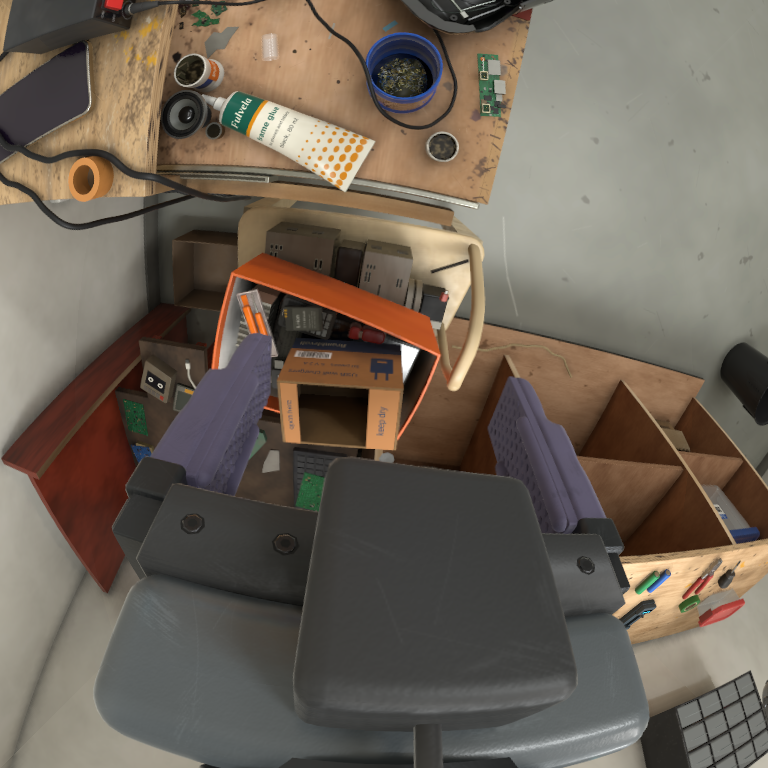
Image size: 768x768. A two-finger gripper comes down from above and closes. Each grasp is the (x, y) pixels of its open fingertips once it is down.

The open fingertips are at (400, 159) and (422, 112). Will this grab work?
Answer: No

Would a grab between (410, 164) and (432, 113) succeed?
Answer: No

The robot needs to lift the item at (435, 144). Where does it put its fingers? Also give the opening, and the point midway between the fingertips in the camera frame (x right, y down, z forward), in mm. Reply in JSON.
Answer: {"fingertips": [[431, 173], [454, 122]], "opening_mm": 53, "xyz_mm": [52, -210, 303]}

